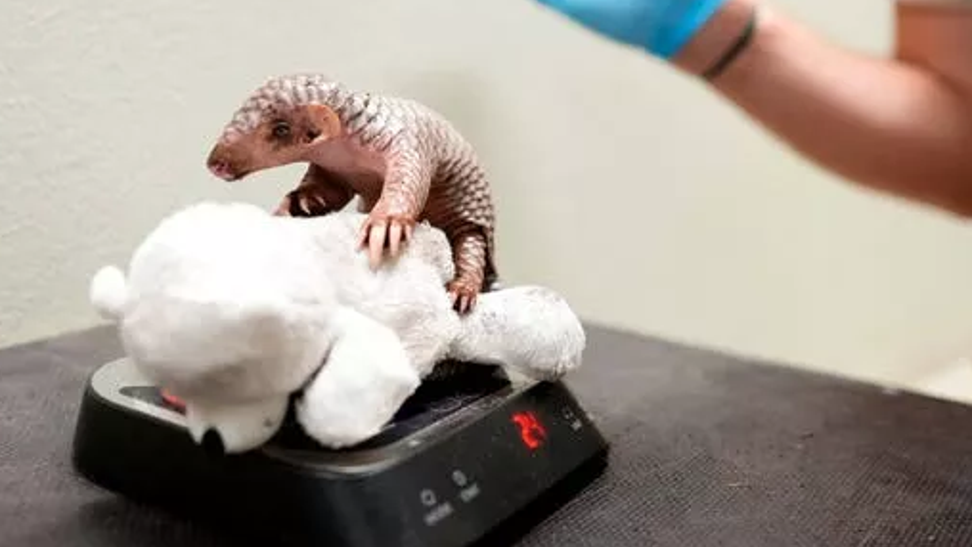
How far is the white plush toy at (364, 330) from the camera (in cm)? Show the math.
Edge pixels: (106, 317), (578, 317)
Physical size ≈ 15.7 cm
Size in the image = 578 − 106 = 472 px
Focal length ≈ 1120 px
Distance = focal length × physical size ÷ size in the image = 1120 × 15.7 ÷ 472 = 37.3 cm
